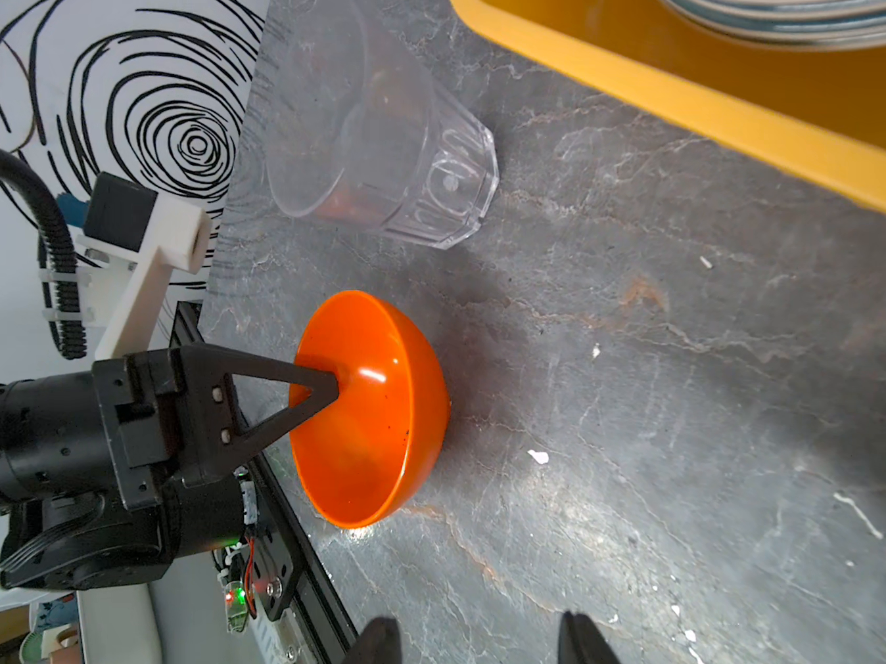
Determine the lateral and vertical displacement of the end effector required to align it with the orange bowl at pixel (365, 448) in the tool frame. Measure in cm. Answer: 6.4 cm to the left / 6.7 cm down
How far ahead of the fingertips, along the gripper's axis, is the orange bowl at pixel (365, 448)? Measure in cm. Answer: approximately 16.4 cm
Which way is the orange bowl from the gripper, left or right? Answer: left
